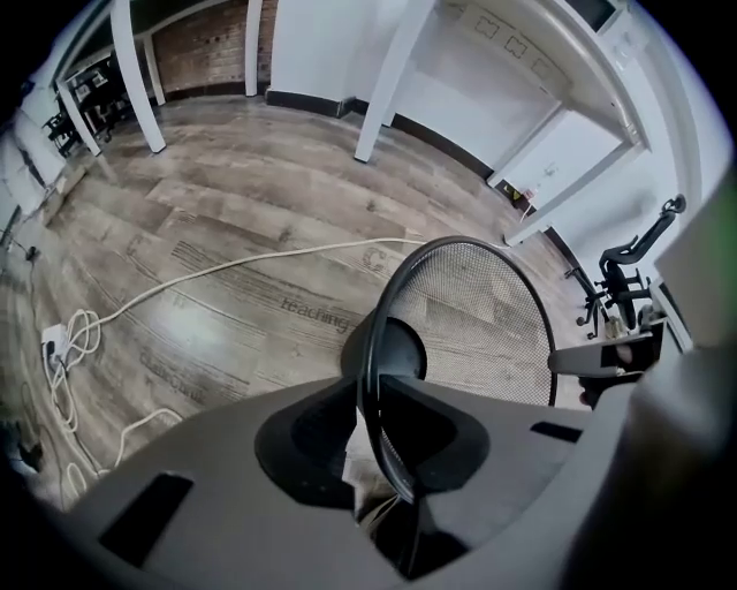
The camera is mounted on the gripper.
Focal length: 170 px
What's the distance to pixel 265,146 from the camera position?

45.4 cm from the camera.

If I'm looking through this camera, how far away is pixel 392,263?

That's 44.0 cm.

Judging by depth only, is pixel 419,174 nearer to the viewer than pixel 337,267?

no

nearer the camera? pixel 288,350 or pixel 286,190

Pixel 288,350 is closer.

